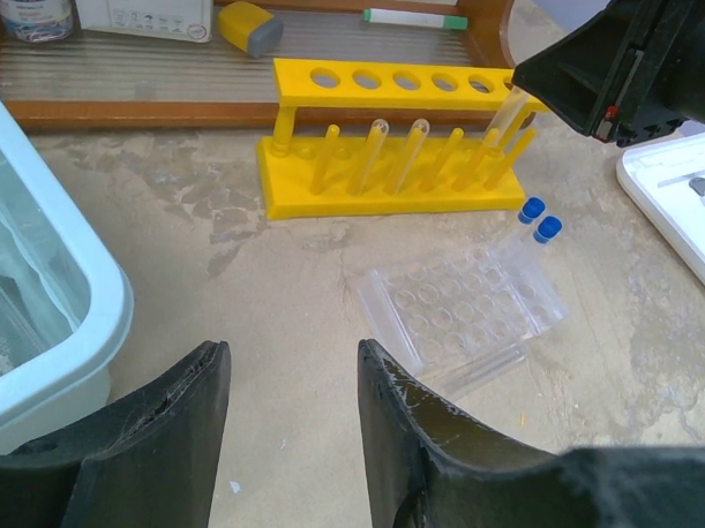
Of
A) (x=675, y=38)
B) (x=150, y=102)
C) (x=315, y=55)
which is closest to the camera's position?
(x=675, y=38)

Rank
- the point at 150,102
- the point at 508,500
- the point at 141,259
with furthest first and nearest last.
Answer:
the point at 150,102 → the point at 141,259 → the point at 508,500

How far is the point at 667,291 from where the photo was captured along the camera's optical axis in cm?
46.0

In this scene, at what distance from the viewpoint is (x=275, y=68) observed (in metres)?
0.347

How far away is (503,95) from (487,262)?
0.434 feet

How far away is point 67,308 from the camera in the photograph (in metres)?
0.269

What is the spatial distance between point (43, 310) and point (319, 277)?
183mm

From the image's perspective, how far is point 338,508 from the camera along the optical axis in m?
0.290

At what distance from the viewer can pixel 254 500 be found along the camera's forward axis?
0.279 meters

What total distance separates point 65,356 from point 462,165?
1.233ft

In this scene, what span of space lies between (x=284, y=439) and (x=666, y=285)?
14.65 inches

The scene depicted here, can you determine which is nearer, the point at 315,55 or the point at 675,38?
the point at 675,38

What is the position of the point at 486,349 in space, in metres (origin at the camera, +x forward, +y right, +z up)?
(0.374, 0.098, -0.063)

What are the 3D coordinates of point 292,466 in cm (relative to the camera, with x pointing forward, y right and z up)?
(29.5, -3.6, -12.2)

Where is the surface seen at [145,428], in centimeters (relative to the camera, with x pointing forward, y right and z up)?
(7.9, -3.4, -2.7)

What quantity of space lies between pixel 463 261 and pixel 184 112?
25.6cm

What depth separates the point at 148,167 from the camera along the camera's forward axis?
0.381 meters

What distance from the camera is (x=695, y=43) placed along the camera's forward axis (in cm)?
23.9

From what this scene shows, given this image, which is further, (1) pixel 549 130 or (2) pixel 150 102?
(1) pixel 549 130

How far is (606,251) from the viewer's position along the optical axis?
0.466m

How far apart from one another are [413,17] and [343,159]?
0.226 m

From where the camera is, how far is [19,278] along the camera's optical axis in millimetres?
291

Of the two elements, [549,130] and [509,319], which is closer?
[509,319]
